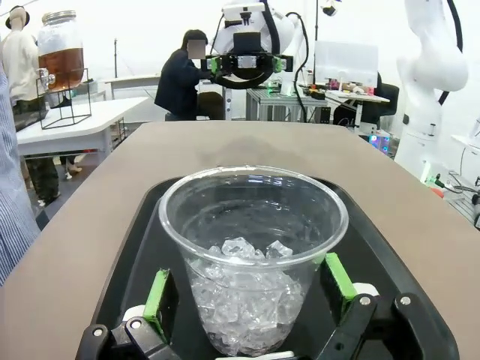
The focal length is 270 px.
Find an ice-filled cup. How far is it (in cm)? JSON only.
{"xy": [253, 229], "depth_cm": 17.5}
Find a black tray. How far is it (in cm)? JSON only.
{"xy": [369, 259], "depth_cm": 25.7}
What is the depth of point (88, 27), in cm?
294.7
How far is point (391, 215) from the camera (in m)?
0.334
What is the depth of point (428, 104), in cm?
57.9
